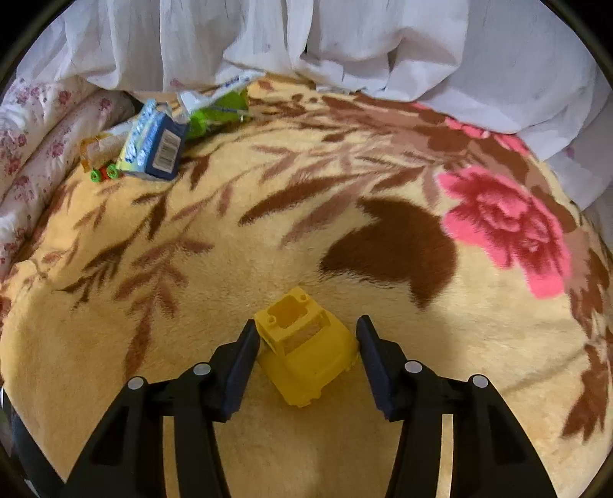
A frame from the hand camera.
depth excess of the spot at (133, 155) over the spot at (316, 392) (m) ... 0.06
distance from camera to the spot at (316, 190) (m) ... 0.19
the spot at (316, 392) → the spot at (469, 103) length (m) ... 0.46
less depth (the spot at (448, 98) vs the spot at (315, 410)) ... spot at (315, 410)
